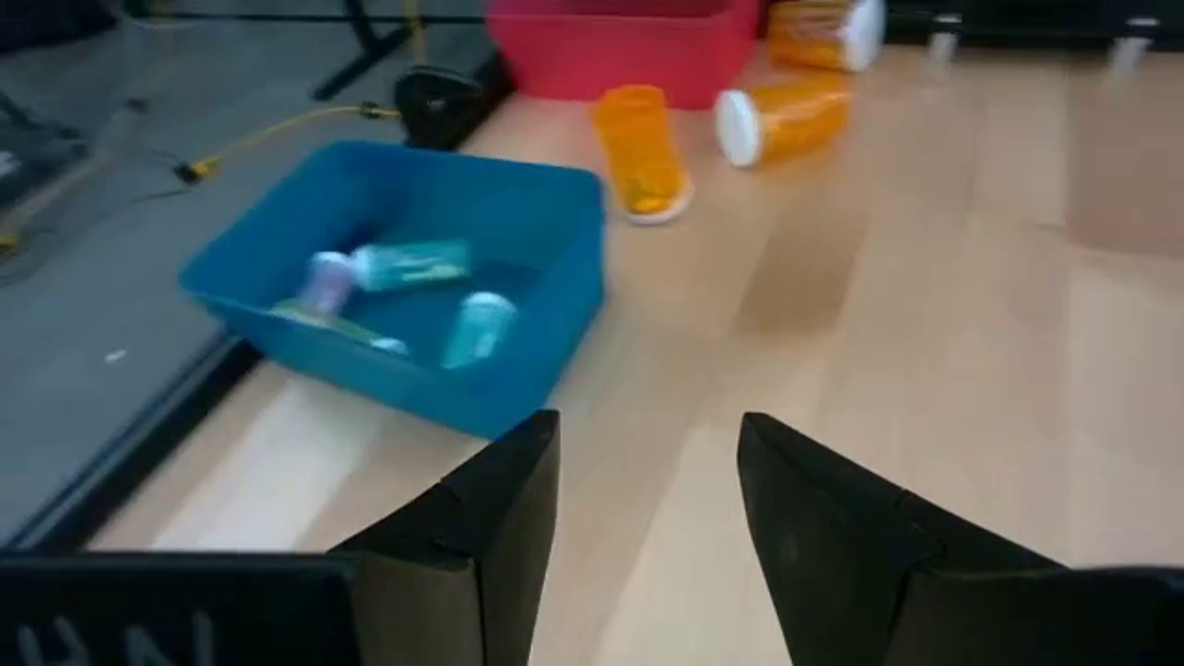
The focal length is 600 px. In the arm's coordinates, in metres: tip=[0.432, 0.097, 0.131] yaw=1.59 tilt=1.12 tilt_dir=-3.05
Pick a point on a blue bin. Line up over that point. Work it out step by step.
Blue bin: pixel (400, 278)
Spot straight below the gripper: (681, 664)
Error right in the image ≈ -0.141 m
Error up in the image ≈ 0.200 m
Image right, in the arm's axes = (cos(yaw), sin(yaw)) = (cos(1.59), sin(1.59)) = (-0.019, 1.000)
Image up, in the arm's axes = (-sin(yaw), cos(yaw)) = (-1.000, -0.019)
Move = error right * image right + error up * image up = -0.141 * (-0.019, 1.000) + 0.200 * (-1.000, -0.019) = (-0.197, -0.145) m
Goal = tip + move = (0.432, 0.097) + (-0.197, -0.145) = (0.235, -0.048) m
Length of the move = sqrt((-0.197)^2 + (-0.145)^2) = 0.245 m
Lined up before the move (within 0.02 m)? 0.245 >= 0.02, so no
